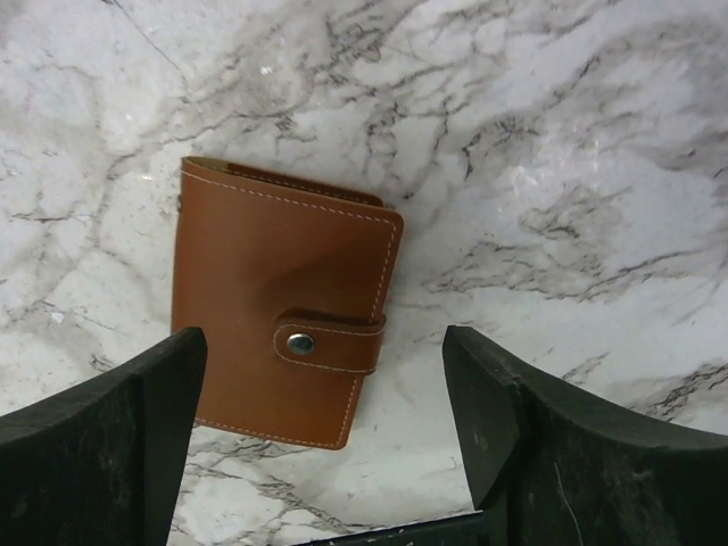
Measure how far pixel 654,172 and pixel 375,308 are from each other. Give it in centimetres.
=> Estimated: 10.2 centimetres.
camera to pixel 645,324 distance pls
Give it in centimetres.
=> Its depth is about 18.3 centimetres.
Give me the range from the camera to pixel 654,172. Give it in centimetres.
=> Its depth is about 16.3 centimetres.
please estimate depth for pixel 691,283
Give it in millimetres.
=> Somewhere near 176 millimetres.
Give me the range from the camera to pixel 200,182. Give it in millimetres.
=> It's roughly 161 millimetres from the lens.
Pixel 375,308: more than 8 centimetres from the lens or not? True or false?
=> True.
